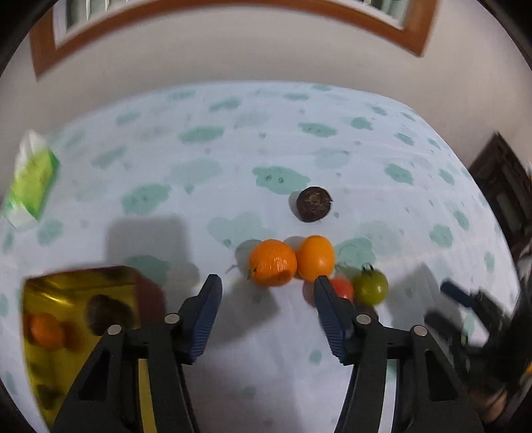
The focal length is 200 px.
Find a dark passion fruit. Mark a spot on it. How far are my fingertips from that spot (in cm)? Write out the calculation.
Where the fingertips would meet: at (266, 278), depth: about 13.1 cm
Dark passion fruit: at (313, 204), depth: about 20.1 cm
Ahead = object depth - fingertip depth = 20.1 - 13.1 = 7.0 cm
Right of the fingertips: about 4.7 cm
Down from the fingertips: about -5.6 cm
Distance = sqrt(ahead^2 + right^2 + down^2) = sqrt(7.0^2 + 4.7^2 + (-5.6)^2) = 10.1 cm
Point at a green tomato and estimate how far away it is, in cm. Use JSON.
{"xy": [370, 286], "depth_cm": 15.0}
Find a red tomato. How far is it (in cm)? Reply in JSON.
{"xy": [342, 289], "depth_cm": 15.2}
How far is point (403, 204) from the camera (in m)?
0.246
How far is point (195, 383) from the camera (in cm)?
12.3
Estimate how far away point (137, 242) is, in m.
0.180
